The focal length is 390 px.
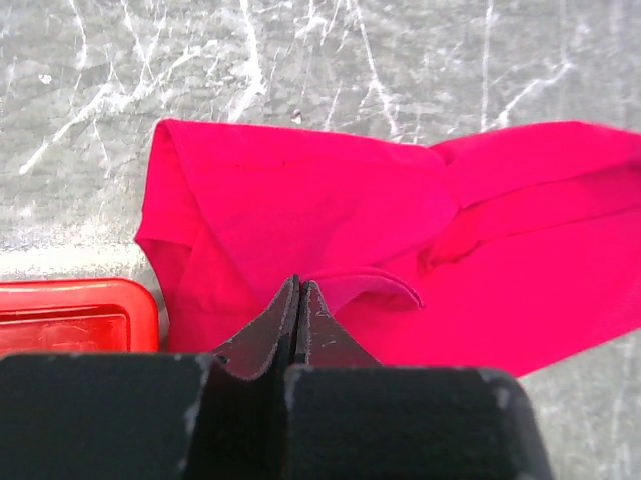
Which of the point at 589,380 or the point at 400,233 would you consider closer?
the point at 400,233

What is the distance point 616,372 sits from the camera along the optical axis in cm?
42.8

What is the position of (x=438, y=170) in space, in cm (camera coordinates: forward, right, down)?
(32.2, 9.8, -5.9)

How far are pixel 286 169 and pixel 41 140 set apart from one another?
0.162 metres

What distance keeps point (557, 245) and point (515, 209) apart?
6.4 centimetres

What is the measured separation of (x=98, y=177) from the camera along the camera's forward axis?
0.264 m

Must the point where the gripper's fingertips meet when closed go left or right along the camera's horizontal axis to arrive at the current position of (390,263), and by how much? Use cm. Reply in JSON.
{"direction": "right", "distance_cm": 6.1}

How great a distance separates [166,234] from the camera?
270 millimetres

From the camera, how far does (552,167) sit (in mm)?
368

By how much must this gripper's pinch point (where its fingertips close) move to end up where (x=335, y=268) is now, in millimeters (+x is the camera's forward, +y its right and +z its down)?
(127, 17, 1)

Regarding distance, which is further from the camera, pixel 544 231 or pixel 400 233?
pixel 544 231

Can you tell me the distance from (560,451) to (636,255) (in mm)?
219

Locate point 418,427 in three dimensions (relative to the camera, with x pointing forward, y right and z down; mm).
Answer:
(30, 8, 14)

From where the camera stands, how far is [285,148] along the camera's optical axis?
0.289 metres

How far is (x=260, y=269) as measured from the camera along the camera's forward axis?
271mm

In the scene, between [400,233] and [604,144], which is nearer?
[400,233]

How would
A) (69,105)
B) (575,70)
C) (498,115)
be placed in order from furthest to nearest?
(575,70)
(498,115)
(69,105)

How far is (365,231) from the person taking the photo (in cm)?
29.0

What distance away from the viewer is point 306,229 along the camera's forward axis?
0.923 feet

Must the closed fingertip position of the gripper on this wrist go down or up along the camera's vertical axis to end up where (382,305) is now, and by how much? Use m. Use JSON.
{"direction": "down", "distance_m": 0.032}

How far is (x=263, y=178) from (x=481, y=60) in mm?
288

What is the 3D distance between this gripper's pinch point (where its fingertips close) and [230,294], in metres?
0.133

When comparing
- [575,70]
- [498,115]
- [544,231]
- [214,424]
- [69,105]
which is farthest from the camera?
[575,70]

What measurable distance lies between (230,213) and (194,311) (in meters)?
0.072

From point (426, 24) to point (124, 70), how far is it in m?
0.287

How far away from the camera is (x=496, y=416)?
0.101 ft

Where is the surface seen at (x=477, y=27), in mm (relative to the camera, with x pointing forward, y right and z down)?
(415, 169, -231)
